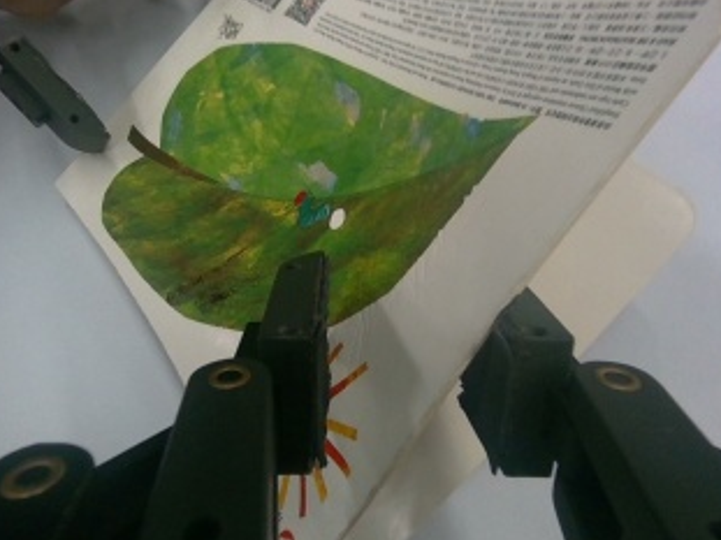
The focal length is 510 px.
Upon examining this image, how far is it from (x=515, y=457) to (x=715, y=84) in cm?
19.1

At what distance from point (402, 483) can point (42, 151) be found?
203 mm

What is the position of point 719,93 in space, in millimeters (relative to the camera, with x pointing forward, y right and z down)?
(193, 136, -67)

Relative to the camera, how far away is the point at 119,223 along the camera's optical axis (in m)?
0.186

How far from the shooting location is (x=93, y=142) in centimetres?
17.7

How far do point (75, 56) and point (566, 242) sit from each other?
24.3 centimetres

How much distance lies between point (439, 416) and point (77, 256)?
0.147m

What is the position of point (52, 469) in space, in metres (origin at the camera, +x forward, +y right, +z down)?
(0.056, -0.035, 0.022)

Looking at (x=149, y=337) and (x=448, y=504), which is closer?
(x=448, y=504)

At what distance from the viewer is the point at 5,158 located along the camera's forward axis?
8.57 inches

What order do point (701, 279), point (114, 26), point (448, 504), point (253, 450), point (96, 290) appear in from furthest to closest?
point (114, 26)
point (96, 290)
point (701, 279)
point (448, 504)
point (253, 450)

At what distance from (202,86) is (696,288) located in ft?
0.609

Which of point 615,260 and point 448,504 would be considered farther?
point 615,260

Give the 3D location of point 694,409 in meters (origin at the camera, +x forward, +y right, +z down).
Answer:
(0.147, 0.096, 0.040)

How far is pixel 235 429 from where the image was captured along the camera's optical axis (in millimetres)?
61

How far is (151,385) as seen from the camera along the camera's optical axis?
0.541 ft

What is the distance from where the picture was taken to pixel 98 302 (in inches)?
7.13

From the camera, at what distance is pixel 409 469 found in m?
0.147

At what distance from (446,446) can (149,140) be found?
155mm

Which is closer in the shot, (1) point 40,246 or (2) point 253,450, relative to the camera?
(2) point 253,450

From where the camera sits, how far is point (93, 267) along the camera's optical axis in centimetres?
18.8

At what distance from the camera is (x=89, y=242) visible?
19.3cm

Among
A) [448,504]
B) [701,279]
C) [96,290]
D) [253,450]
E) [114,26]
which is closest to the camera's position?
[253,450]
